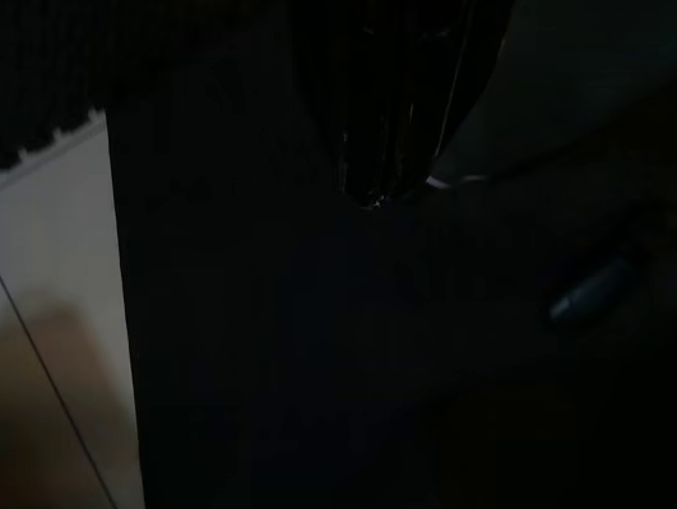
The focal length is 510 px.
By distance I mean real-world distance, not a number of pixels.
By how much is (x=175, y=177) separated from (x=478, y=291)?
1.318ft

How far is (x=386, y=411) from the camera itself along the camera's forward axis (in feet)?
1.987

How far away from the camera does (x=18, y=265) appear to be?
651mm

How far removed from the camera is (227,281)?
2.062 feet

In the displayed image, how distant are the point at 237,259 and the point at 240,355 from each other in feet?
0.389

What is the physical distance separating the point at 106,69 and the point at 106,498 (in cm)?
54.7

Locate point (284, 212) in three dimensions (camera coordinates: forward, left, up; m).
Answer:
(0.628, 0.067, 0.052)

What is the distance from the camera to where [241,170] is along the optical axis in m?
0.634

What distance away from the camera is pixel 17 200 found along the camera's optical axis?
2.139 feet

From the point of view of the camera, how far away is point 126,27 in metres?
0.585

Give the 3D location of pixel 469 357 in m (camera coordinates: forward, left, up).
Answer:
(0.602, -0.156, -0.123)

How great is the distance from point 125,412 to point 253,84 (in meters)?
0.448

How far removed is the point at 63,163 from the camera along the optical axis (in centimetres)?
64.9

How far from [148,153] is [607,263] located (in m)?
0.577

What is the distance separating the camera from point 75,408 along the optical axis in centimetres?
65.0

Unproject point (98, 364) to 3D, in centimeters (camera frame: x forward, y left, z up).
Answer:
(64.3, 31.0, -14.2)

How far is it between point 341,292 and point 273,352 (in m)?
0.111

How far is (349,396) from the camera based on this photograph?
0.610 m
